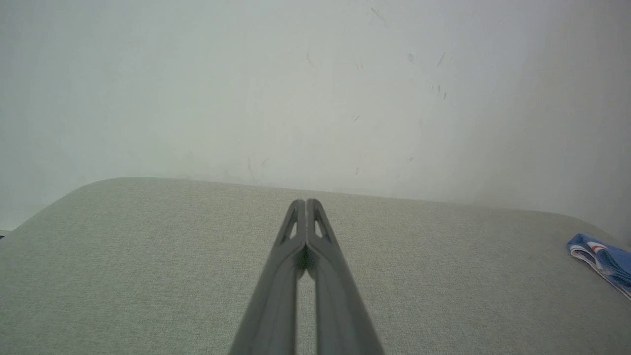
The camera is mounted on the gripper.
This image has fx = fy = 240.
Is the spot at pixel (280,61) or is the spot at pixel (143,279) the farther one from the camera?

The spot at pixel (280,61) is the farther one.

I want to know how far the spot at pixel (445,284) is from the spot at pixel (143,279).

approx 13.2 inches

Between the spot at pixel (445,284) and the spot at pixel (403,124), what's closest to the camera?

That would be the spot at pixel (445,284).

